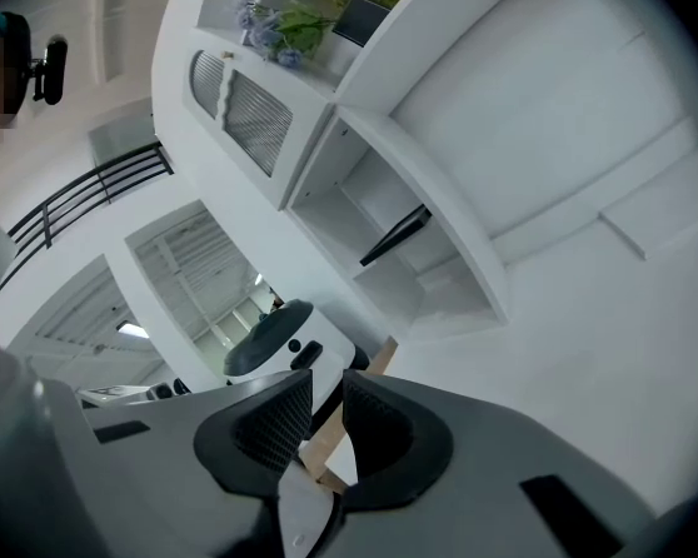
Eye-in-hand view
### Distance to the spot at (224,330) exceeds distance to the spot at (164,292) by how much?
381.2 cm farther.

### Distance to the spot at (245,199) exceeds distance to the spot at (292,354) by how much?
33.5 cm farther.

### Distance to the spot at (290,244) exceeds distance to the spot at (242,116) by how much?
69.2 cm farther.

